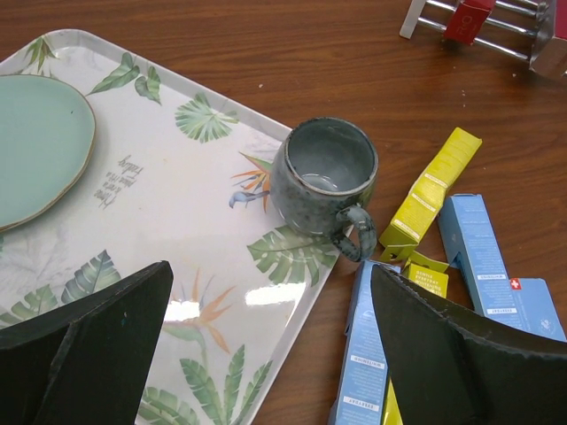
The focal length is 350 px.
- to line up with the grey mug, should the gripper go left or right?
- Right
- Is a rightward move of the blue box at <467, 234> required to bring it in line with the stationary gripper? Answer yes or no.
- No
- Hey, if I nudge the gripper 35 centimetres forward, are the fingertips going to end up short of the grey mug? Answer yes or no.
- No
